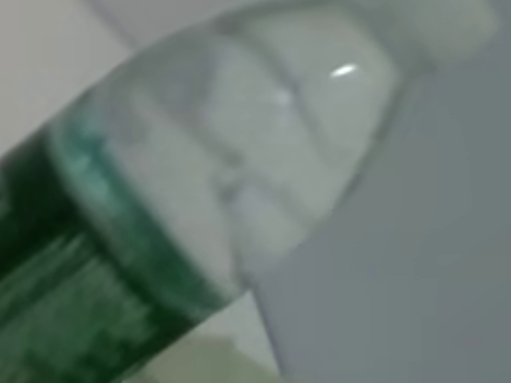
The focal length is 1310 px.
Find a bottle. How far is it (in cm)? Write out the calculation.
Location: (179, 179)
Edges: (63, 111), (213, 312)
Size in pixels = √((213 - 63)² + (312 - 111)²) = 251 px
True size ≈ 5.7 cm
Depth = focal length × true size / size in pixels = 1310 × 5.7 / 251 = 29.7 cm
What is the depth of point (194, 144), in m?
0.28
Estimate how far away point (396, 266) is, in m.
0.66
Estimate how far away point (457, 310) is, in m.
0.61
